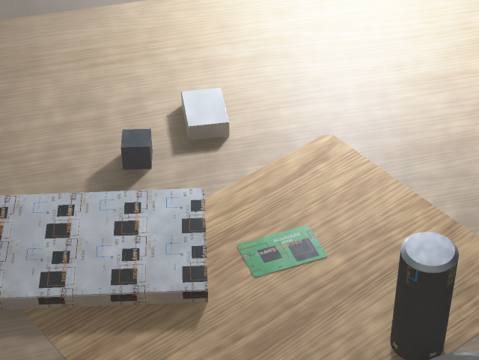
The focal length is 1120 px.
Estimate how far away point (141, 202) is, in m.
1.252
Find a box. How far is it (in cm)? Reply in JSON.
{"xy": [205, 114], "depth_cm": 136.7}
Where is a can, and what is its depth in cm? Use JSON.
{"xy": [423, 295], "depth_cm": 102.7}
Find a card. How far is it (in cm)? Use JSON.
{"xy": [281, 250], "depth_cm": 121.4}
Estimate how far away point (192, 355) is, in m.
1.104
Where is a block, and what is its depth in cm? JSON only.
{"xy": [136, 148], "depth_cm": 130.3}
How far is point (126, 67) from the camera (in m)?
1.484
